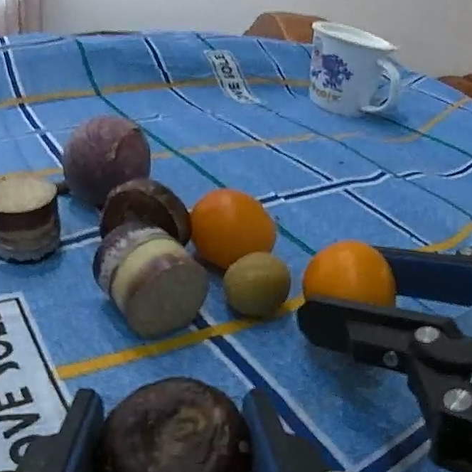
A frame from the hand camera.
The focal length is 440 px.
point-to-point distance the white cup at pixel (352, 63)–the small yellow-brown fruit at pixel (256, 284):
0.380 m
nearest pick (the white cup, the small yellow-brown fruit at pixel (256, 284)):
the small yellow-brown fruit
the small yellow-brown fruit at pixel (256, 284) aperture needed:
0.027 m
